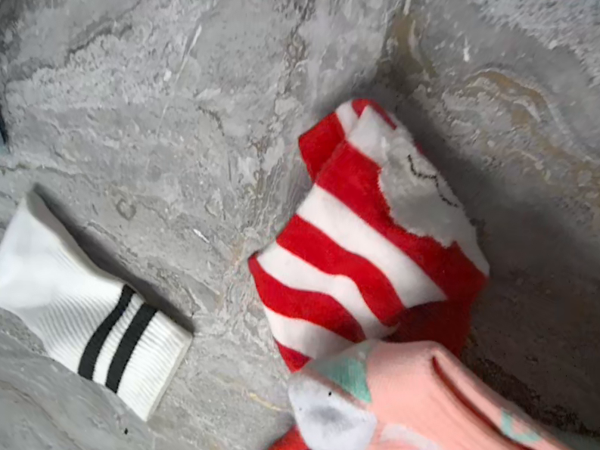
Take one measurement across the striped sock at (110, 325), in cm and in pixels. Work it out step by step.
Physical span ≈ 13.9 cm
Edges: (0, 244), (173, 372)
Apparent span = √((173 − 0)² + (372 − 244)²) = 215 px
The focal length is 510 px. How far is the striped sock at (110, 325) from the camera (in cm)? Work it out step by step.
Distance = focal length × physical span / apparent span = 510 × 13.9 / 215 = 33.0 cm
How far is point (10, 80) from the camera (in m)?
0.31
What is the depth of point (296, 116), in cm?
23.9
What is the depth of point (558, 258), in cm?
20.7
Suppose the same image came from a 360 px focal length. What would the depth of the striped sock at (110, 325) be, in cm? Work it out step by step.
Distance = focal length × physical span / apparent span = 360 × 13.9 / 215 = 23.3 cm
